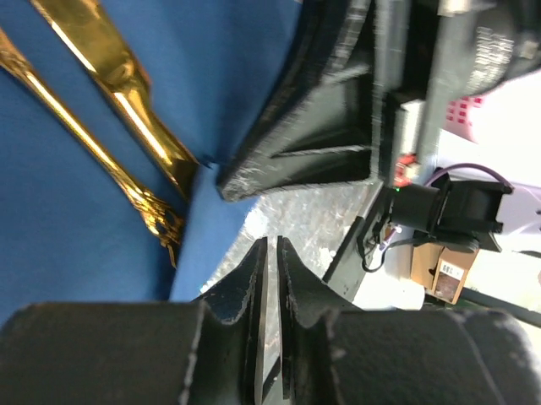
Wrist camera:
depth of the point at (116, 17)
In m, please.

0.117 meters

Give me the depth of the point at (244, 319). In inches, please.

3.2 inches

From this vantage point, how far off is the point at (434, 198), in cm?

42.7 centimeters

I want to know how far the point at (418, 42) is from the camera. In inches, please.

4.7 inches

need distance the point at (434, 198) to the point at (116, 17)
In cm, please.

41.1 centimeters

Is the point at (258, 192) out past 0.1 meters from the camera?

yes

